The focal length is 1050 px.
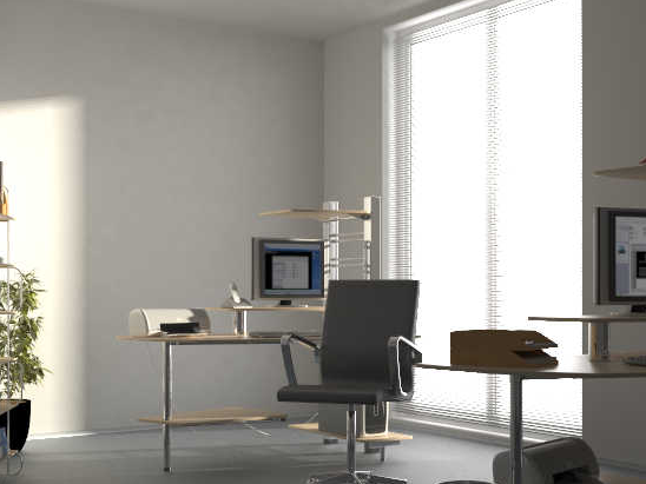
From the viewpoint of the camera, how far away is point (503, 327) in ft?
21.9

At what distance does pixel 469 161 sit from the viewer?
283 inches

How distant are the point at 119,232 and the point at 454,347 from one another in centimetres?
434

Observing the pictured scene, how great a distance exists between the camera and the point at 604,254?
394 centimetres

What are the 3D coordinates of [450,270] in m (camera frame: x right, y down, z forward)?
(0.90, 0.20, 7.33)

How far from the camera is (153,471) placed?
574 cm

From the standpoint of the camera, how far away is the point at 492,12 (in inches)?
272

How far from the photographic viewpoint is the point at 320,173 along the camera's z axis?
840 cm

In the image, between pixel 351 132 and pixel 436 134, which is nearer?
pixel 436 134

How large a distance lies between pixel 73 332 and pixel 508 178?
3.14 meters

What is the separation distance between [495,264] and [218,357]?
2.32 m

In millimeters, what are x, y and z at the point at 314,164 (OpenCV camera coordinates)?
(-66, -617, 8375)

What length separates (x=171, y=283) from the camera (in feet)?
25.2

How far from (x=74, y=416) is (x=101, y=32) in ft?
8.77

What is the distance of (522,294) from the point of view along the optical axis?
21.4 ft

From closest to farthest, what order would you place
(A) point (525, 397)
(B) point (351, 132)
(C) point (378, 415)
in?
1. (C) point (378, 415)
2. (A) point (525, 397)
3. (B) point (351, 132)

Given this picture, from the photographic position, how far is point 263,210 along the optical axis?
8117 millimetres

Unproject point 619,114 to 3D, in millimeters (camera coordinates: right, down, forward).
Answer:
(1667, -717, 5818)

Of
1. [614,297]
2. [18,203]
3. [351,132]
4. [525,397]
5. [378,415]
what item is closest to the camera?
[614,297]

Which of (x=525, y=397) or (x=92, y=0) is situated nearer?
(x=525, y=397)

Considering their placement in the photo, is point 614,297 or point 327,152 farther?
point 327,152

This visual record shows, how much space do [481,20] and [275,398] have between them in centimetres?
324

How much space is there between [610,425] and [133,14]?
437 cm
